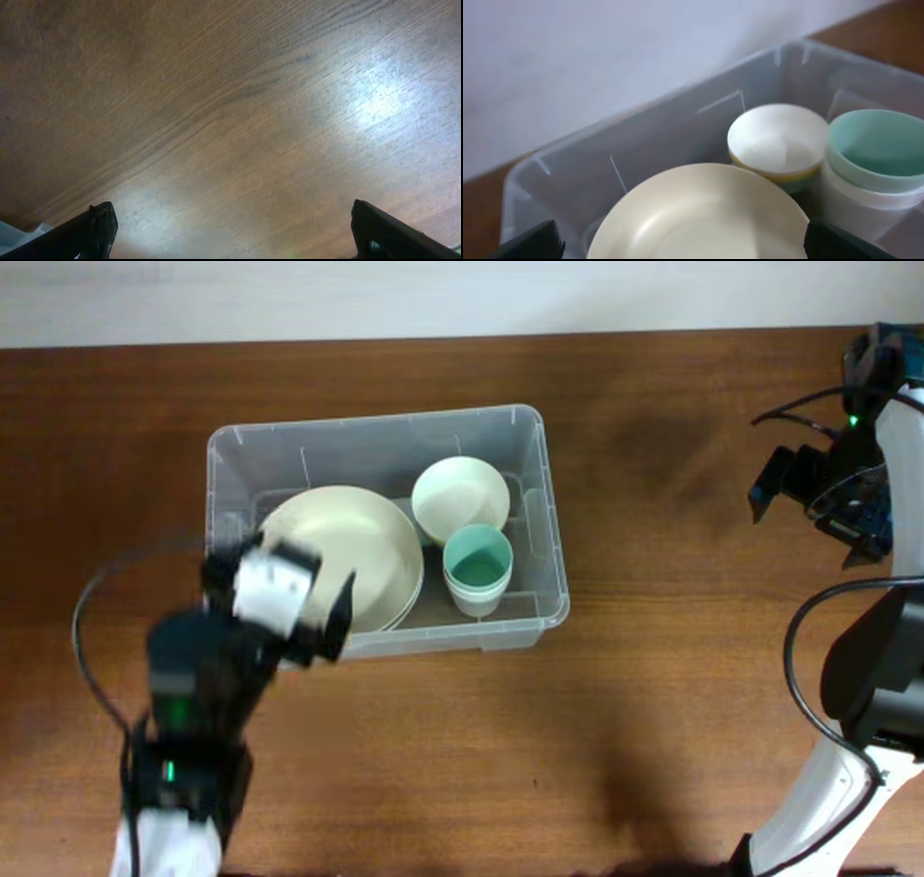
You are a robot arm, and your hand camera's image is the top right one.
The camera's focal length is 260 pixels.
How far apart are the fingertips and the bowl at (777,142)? 29.5 cm
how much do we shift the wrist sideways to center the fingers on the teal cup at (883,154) right 17.9 cm
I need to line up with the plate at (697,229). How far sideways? right 1.3 cm
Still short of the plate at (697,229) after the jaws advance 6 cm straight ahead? yes
